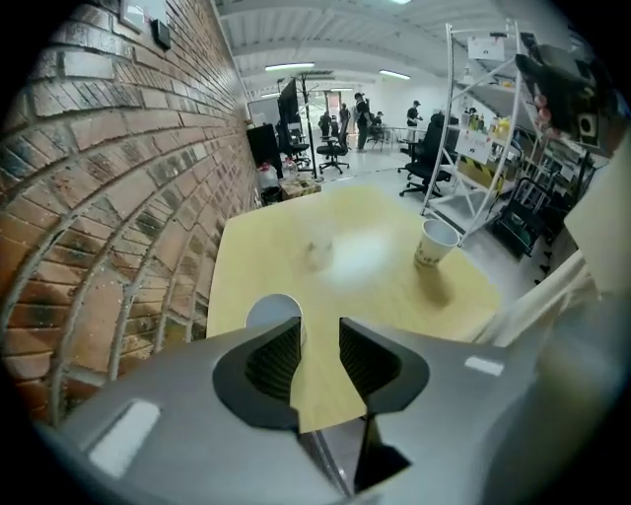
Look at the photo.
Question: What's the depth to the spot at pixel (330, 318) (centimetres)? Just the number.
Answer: 23.7

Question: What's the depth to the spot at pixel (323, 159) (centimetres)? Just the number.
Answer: 302.8

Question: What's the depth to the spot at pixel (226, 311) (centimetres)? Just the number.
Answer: 26.0

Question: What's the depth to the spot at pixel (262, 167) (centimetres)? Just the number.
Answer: 182.2

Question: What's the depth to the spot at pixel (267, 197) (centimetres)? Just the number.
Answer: 168.7

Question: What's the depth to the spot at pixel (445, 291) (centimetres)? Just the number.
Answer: 23.3

